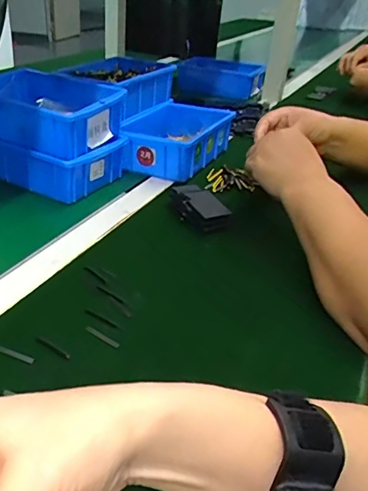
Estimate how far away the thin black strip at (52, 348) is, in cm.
38.0
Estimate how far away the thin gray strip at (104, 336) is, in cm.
39.3
